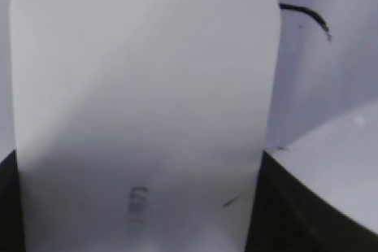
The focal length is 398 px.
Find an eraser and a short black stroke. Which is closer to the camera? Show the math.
Eraser: at (141, 109), depth ≈ 9.5 cm
Short black stroke: at (305, 10), depth ≈ 11.6 cm
Comparison: 9.5 < 11.6
Closer: eraser
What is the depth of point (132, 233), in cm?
10.5
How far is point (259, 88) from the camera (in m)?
0.09
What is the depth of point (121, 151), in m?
0.10
